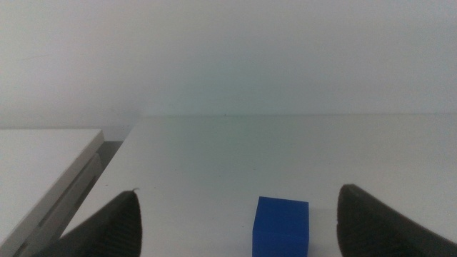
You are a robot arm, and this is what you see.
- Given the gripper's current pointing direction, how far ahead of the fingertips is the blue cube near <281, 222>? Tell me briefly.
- The axial distance from the jaws to the blue cube near <281, 222> is 14.7cm.
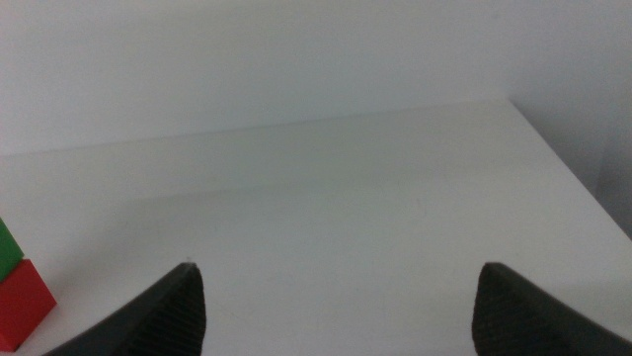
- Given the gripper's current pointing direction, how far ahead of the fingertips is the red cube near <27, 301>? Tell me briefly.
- The axial distance from the jaws to the red cube near <27, 301> is 19.3cm.
